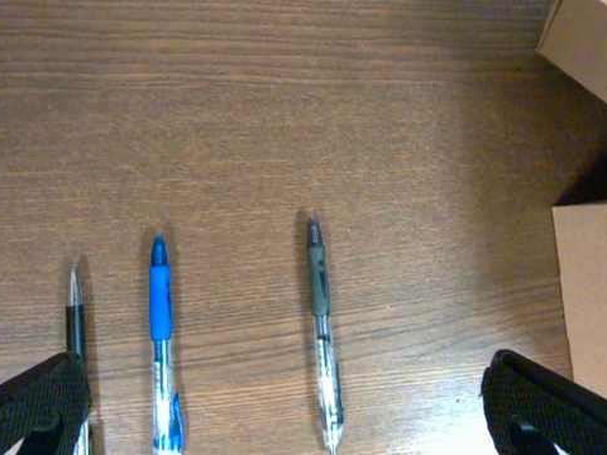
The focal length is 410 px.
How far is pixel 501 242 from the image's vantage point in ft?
0.863

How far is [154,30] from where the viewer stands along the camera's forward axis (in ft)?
0.755

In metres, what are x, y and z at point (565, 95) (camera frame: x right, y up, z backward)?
(0.170, 0.086, -0.269)

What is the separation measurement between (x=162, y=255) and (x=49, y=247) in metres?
0.062

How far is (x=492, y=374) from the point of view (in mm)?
93

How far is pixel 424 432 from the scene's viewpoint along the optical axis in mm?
256

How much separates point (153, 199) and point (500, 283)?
218 millimetres

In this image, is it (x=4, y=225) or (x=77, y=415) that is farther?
(x=4, y=225)

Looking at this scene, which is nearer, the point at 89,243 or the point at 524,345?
the point at 89,243

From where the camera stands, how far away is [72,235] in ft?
0.734

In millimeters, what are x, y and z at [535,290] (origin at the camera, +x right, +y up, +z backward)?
(149, -40, -267)

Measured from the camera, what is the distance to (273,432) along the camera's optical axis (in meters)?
0.241

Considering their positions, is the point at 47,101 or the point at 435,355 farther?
the point at 435,355

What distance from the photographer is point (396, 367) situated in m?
0.253

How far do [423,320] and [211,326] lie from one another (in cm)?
12.8

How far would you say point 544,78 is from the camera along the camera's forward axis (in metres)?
0.267

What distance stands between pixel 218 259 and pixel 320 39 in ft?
0.471
